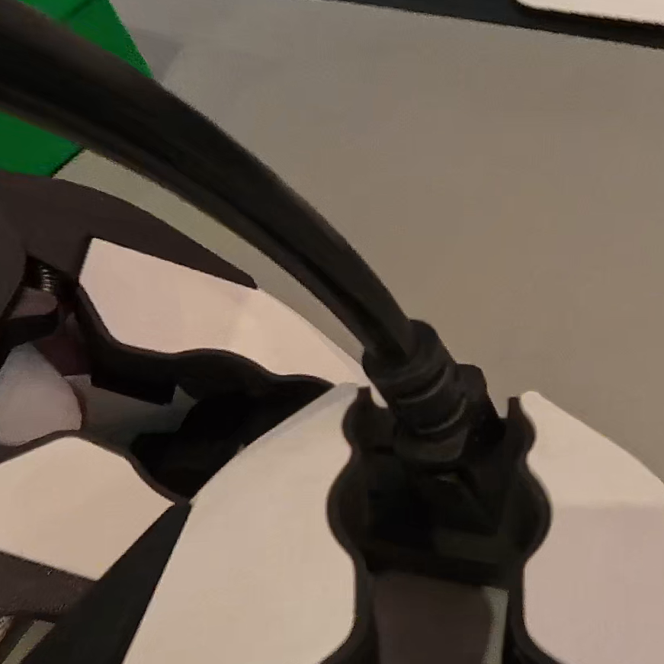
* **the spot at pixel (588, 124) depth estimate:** 24.0 centimeters
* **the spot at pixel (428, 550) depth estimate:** 14.3 centimeters
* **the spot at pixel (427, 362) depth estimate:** 10.8 centimeters
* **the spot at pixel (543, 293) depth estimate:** 19.8 centimeters
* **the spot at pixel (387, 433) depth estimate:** 15.2 centimeters
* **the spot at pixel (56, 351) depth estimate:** 18.1 centimeters
